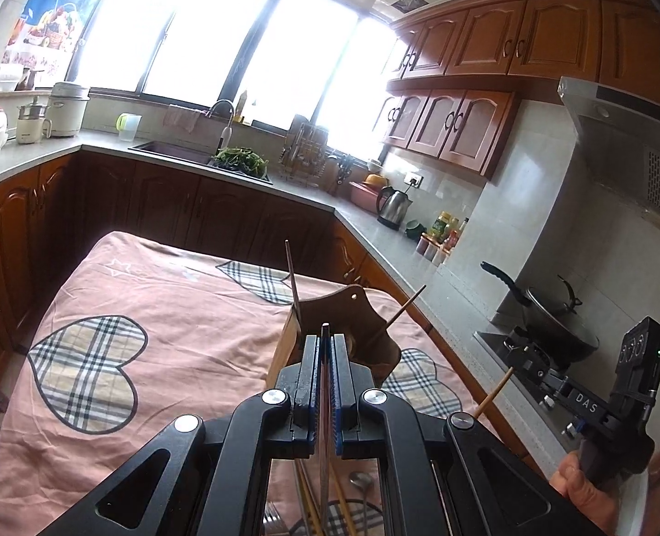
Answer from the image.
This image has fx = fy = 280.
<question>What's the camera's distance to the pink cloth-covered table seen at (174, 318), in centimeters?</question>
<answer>41.5 cm</answer>
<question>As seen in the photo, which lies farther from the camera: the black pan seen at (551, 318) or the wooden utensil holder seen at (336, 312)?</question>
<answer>The black pan</answer>
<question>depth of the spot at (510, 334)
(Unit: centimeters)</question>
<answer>72.5 cm</answer>
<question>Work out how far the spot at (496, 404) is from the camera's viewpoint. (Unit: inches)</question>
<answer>19.7 in</answer>
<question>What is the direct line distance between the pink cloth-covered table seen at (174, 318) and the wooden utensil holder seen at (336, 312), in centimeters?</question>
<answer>26.9 cm</answer>
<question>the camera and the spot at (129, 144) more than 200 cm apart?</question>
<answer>Nope</answer>
